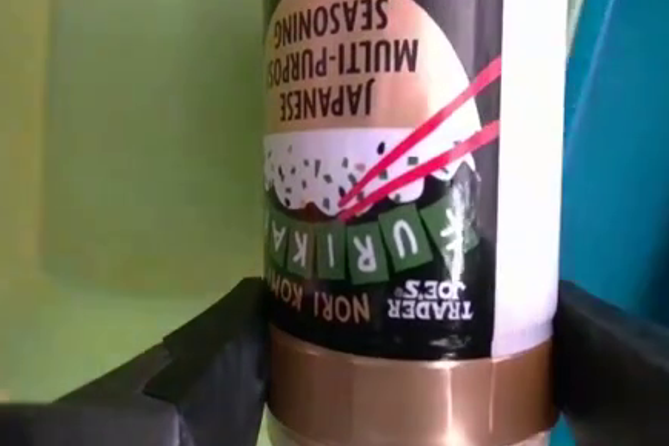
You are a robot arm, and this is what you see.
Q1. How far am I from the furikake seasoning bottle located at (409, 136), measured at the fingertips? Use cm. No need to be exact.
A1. approximately 4 cm

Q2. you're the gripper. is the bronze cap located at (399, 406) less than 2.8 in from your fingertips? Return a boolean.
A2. true

